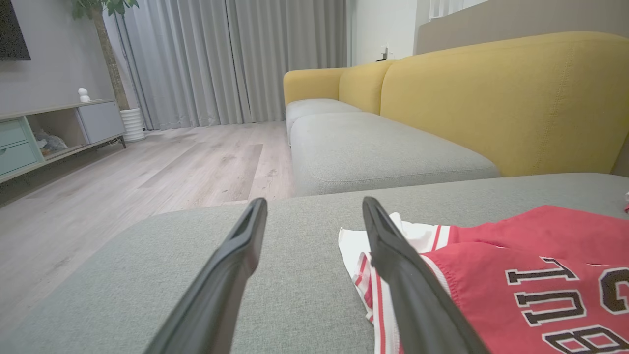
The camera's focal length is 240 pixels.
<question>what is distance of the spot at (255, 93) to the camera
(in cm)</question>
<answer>338.1 centimetres</answer>
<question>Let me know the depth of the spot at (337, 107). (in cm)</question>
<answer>185.4 centimetres</answer>
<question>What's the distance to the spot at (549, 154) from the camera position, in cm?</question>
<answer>60.9 centimetres</answer>
